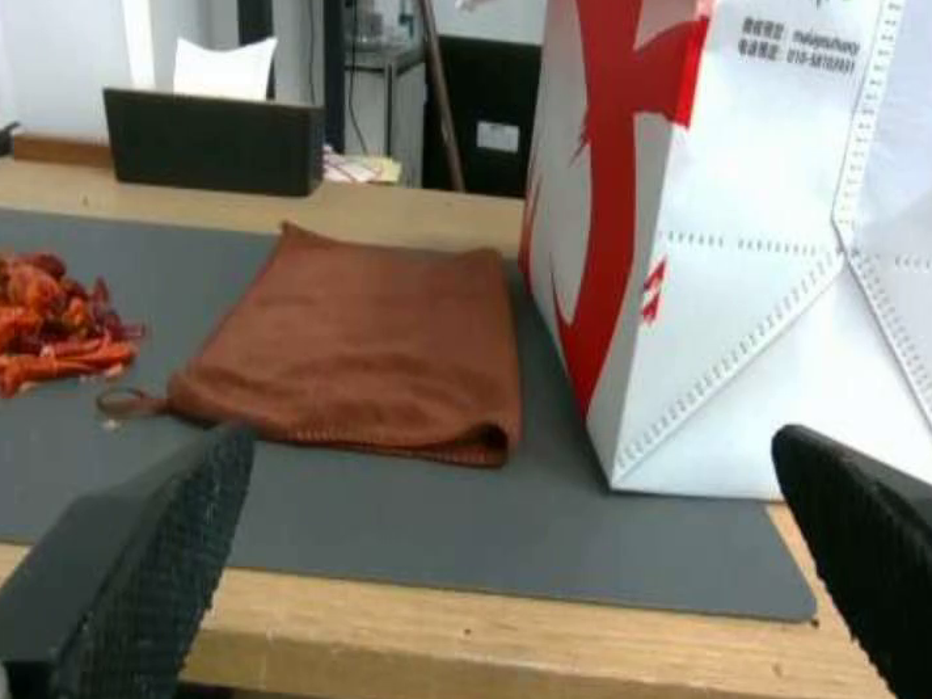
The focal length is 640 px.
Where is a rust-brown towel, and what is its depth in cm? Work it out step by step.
Location: (370, 348)
Edge pixels: (220, 323), (516, 362)
Apparent span = √((516 - 220)² + (362 - 323)²) = 299 px
Real span ≈ 20.4 cm
Depth = focal length · real span / apparent span = 640 · 20.4 / 299 = 43.7 cm
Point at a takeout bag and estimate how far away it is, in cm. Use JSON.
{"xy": [806, 164], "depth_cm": 27.7}
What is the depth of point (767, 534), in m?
0.306
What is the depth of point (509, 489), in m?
0.318
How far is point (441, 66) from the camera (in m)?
2.656
